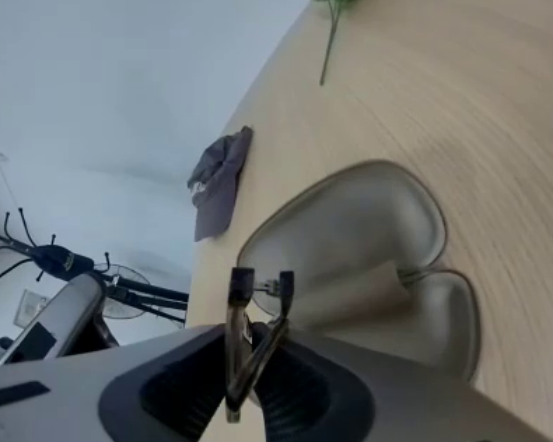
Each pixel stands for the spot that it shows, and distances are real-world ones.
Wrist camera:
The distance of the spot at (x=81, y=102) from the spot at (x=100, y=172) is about 48.3 cm.
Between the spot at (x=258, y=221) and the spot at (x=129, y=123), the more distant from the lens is the spot at (x=129, y=123).
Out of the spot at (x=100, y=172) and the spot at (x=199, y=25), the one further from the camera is the spot at (x=100, y=172).
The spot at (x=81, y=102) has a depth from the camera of 68.1 cm.
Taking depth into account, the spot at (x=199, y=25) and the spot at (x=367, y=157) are 82.5 cm apart.
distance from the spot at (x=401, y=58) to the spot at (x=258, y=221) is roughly 29.2 cm
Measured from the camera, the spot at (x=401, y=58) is 19.2 cm away.
